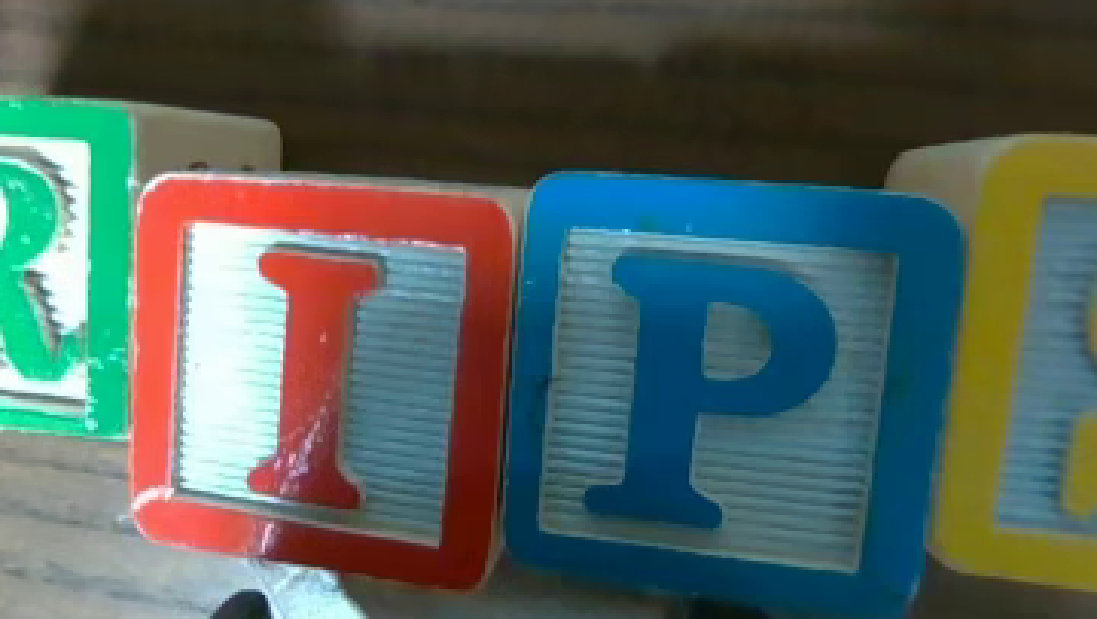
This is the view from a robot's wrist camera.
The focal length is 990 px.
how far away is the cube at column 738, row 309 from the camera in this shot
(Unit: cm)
6.8
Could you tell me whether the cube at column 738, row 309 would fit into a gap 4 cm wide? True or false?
True
